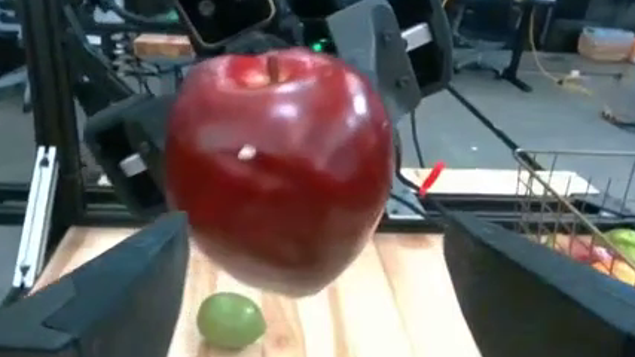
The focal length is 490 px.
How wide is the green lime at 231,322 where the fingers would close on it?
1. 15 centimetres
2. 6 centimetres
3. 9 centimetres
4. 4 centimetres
2. 6 centimetres

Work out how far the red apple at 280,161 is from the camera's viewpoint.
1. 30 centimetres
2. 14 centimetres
2. 14 centimetres

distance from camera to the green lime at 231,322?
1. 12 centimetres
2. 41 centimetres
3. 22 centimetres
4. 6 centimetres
2. 41 centimetres

